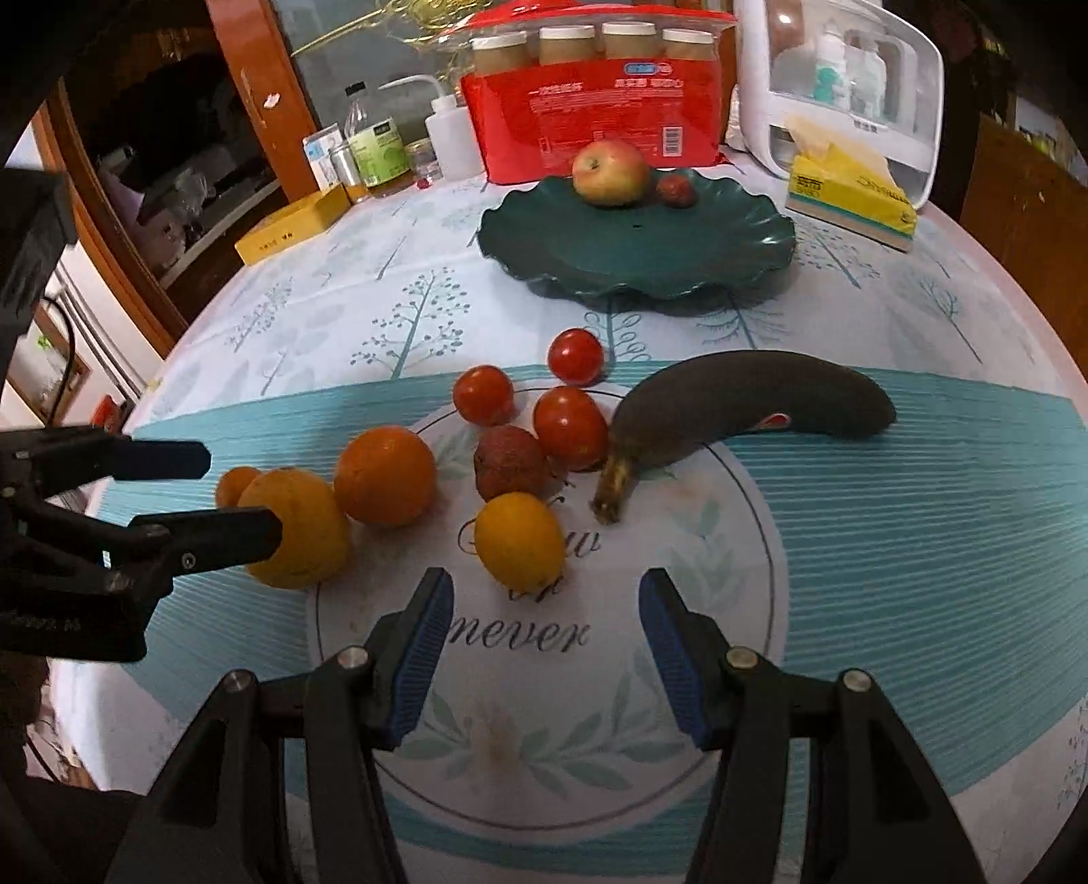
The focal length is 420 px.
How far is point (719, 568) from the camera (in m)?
0.145
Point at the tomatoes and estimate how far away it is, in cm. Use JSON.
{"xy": [570, 427], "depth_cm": 16.2}
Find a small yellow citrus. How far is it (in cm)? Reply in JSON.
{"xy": [519, 541], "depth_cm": 13.8}
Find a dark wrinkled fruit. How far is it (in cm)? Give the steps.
Pixel: (511, 463)
Opposite edges: (474, 465), (546, 458)
Size in pixels = √((546 - 474)² + (465 - 458)²) = 72 px
Real size ≈ 2.9 cm
Depth = focal length × real size / size in pixels = 420 × 2.9 / 72 = 16.9 cm
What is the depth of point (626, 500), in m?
0.168
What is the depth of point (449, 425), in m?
0.206
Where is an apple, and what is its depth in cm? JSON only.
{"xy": [610, 171], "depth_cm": 27.3}
